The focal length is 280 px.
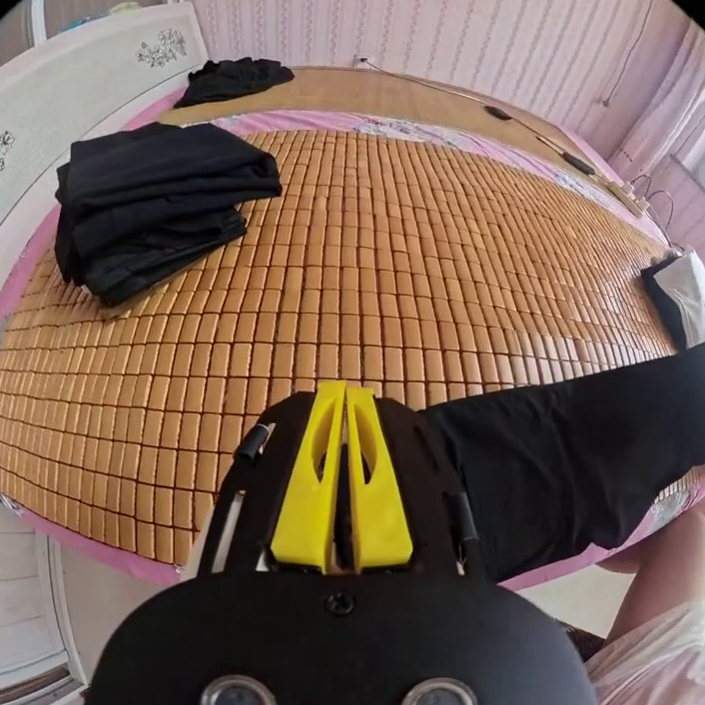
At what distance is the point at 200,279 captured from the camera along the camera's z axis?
349mm

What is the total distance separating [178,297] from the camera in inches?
12.92

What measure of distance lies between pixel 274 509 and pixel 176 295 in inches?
14.28

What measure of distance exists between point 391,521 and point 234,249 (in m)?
0.405

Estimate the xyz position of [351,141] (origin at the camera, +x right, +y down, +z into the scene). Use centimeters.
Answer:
(-0.3, -49.6, 55.9)

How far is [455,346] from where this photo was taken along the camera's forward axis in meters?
0.329

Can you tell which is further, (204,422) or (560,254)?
(560,254)

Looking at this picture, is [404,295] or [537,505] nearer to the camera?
[537,505]

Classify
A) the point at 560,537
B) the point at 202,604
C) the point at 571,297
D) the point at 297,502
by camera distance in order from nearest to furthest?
1. the point at 202,604
2. the point at 297,502
3. the point at 560,537
4. the point at 571,297

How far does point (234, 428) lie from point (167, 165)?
33.0cm

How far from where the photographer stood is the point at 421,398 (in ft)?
0.970

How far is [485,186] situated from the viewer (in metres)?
0.528

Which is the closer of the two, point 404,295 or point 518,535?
point 518,535

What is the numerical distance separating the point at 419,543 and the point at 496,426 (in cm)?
26.6

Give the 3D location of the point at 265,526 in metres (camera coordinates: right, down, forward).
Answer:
(-0.022, 0.044, 0.060)

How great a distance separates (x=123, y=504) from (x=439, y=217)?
60.9 cm

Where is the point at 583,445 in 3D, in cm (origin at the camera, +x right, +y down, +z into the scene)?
(30.2, 11.3, 27.8)

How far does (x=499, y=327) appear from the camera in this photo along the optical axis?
354mm

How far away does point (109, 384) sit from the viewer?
268mm

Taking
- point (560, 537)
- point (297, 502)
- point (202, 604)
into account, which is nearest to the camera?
point (202, 604)

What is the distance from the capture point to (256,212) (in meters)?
0.408

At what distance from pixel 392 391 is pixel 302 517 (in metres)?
0.239

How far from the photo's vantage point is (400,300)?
0.354 m
